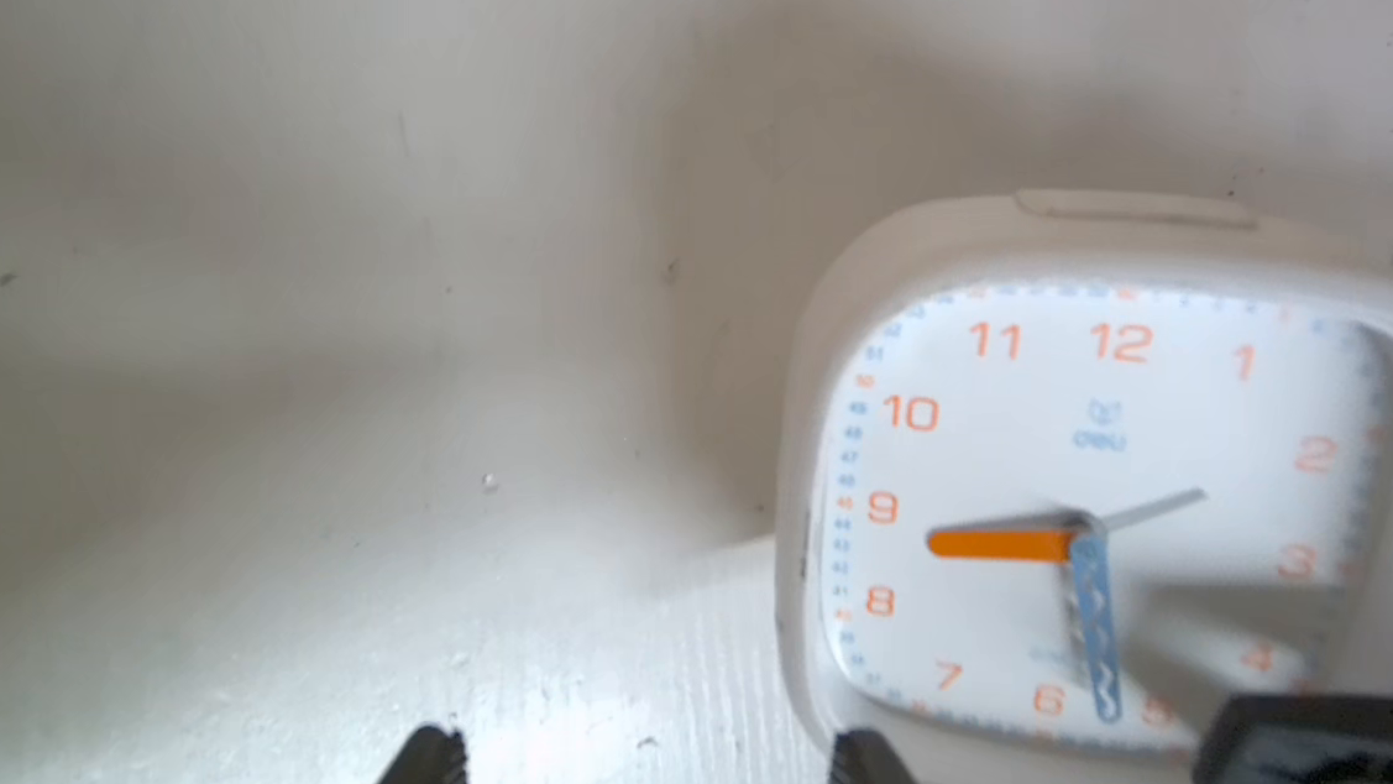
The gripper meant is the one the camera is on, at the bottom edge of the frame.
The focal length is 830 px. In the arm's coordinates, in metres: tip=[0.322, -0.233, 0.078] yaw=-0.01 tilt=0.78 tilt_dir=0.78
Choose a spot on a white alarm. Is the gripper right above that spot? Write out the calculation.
White alarm: at (1153, 451)
Going straight down, the gripper lands at: (455, 630)
Gap right in the picture ≈ 0.090 m
Gap up in the picture ≈ 0.030 m
Picture right, in the arm's axes = (cos(yaw), sin(yaw)) = (cos(-0.01), sin(-0.01)) = (1.000, -0.010)
Picture up, in the arm's axes = (-sin(yaw), cos(yaw)) = (0.010, 1.000)
Move = gap right × picture right + gap up × picture up = 0.090 × (1.000, -0.010) + 0.030 × (0.010, 1.000) = (0.090, 0.029) m
Target = tip + move = (0.322, -0.233) + (0.090, 0.029) = (0.412, -0.204) m
Length of the move = √(0.090² + 0.029²) = 0.095 m
Lined up (within 0.02 m)? 0.095 ≥ 0.02, so no
